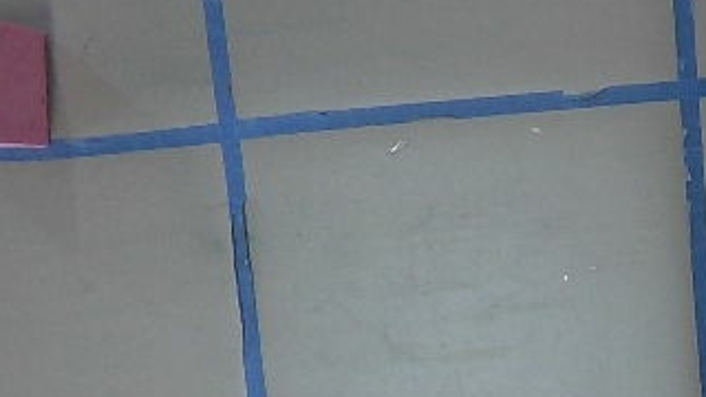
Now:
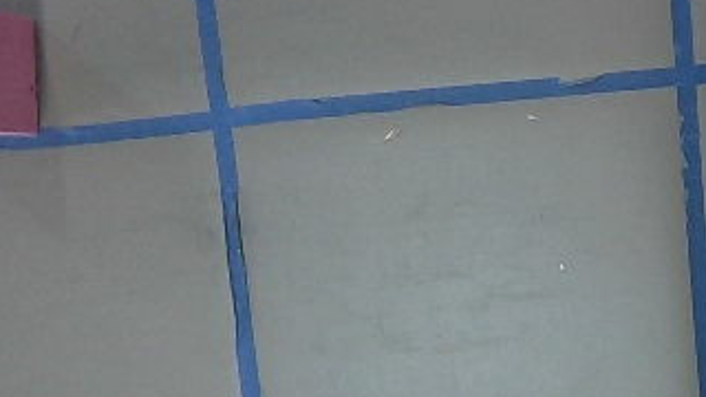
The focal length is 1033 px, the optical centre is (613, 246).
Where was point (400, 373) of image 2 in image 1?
[405, 383]
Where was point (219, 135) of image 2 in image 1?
[227, 147]
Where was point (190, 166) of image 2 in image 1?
[199, 178]
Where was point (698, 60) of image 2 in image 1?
[701, 74]
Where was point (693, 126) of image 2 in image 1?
[696, 139]
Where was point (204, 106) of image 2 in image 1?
[212, 119]
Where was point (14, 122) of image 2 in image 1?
[25, 134]
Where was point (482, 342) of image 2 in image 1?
[486, 352]
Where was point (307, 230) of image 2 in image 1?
[314, 241]
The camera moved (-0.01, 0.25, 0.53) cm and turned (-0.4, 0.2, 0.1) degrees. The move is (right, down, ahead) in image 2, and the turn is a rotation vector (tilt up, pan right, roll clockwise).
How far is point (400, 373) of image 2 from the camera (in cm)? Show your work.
In image 1: (405, 383)
Lens distortion: small
Without the rotation = (405, 383) rotated by (0.4, -0.2, -0.1) degrees = (402, 376)
Parallax in y = 376 - 373 = 3 px, too small to triangulate
Estimated depth ≈ 54.2 cm
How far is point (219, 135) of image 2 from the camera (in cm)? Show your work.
In image 1: (227, 147)
Lens distortion: small
Without the rotation = (227, 147) rotated by (0.4, -0.2, -0.1) degrees = (222, 140)
Parallax in y = 140 - 135 = 5 px, too small to triangulate
Estimated depth ≈ 53.2 cm
